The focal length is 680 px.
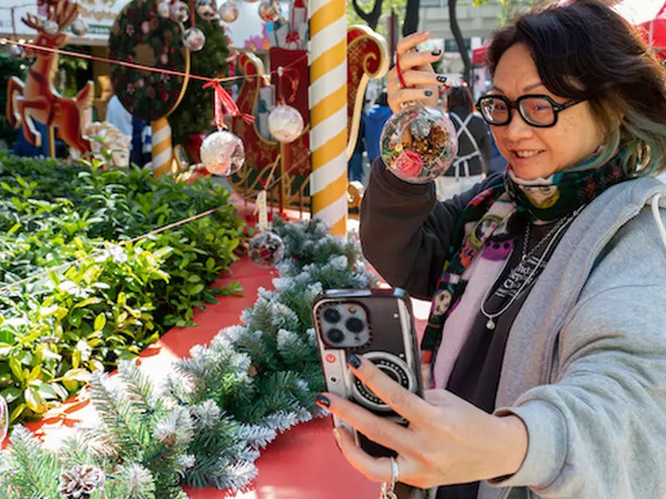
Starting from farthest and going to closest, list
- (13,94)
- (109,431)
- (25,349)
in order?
(13,94) > (25,349) > (109,431)

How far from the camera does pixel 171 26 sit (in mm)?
5050

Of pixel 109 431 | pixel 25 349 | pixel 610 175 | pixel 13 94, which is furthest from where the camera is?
pixel 13 94

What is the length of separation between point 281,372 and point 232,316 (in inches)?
44.1

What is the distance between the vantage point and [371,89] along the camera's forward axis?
2336 centimetres

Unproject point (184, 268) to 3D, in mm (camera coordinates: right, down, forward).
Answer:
(-755, 97, 3500)

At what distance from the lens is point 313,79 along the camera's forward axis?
12.5 feet

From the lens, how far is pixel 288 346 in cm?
217

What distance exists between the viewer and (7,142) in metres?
11.3

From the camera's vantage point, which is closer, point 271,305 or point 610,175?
point 610,175

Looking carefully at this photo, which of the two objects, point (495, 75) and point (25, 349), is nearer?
point (495, 75)

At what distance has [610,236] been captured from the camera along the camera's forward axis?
1.04m

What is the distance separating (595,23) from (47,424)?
6.27 feet

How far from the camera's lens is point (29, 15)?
5.68 metres

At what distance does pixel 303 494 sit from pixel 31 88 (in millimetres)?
5462

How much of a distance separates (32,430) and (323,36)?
2.48 m

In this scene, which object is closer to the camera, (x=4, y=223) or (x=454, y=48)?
(x=4, y=223)

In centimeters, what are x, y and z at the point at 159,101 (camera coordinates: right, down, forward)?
(-128, -109, 506)

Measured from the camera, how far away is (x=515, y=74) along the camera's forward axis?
4.02 feet

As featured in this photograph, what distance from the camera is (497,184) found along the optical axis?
60.0 inches

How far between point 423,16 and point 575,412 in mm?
25965

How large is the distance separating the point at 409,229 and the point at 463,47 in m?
11.6

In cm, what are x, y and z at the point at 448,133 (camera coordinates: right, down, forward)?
(23, -23, 137)
